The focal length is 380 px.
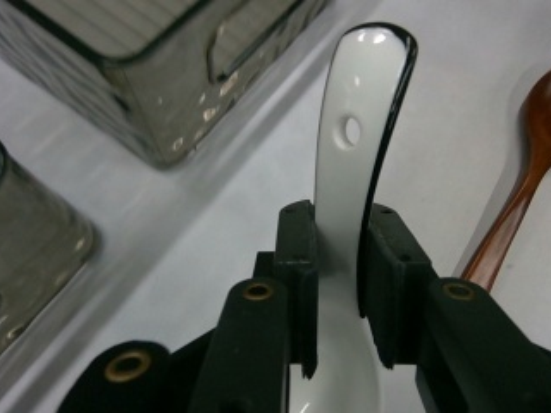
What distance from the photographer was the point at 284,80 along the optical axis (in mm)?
197

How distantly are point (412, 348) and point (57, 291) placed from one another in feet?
0.458

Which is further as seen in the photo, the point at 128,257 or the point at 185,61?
the point at 128,257

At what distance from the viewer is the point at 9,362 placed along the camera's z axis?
0.482ft

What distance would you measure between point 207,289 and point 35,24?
0.108m

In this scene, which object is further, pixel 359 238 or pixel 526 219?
pixel 526 219

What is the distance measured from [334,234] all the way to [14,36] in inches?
5.32

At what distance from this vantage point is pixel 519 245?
0.181 metres

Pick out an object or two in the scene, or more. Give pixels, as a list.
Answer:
- white ceramic spoon (352, 128)

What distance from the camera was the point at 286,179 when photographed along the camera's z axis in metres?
0.180

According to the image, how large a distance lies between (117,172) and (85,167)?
1.4cm

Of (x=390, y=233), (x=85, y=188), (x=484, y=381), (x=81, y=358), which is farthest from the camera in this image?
(x=85, y=188)

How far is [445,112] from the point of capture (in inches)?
7.92

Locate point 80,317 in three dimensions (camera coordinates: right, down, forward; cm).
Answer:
(-7.7, 4.4, 15.4)

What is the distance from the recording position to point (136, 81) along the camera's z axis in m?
0.112

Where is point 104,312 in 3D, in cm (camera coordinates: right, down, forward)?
(-6.8, 4.3, 15.5)

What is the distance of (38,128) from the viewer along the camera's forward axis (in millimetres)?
177

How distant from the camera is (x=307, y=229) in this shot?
0.280ft
